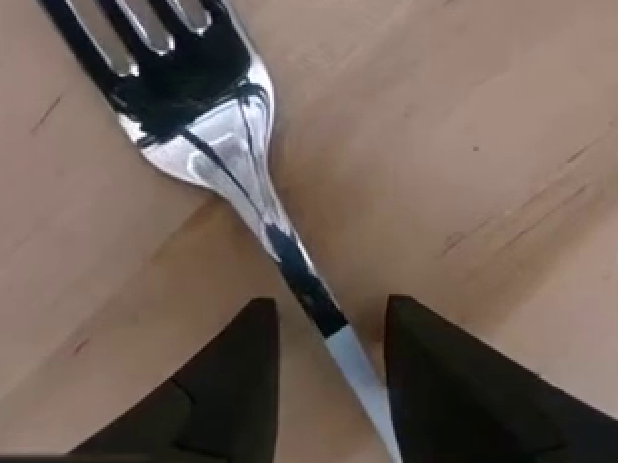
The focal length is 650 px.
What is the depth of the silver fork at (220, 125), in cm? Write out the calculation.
True size: about 2.2 cm
Edge pixels: (157, 168), (272, 91)
Size in pixels = sqrt((272 - 157)^2 + (168 - 91)^2) = 138 px
Depth = focal length * true size / size in pixels = 650 * 2.2 / 138 = 10.4 cm
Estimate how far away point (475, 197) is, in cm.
10.8
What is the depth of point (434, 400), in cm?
8.3
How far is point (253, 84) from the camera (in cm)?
10.2
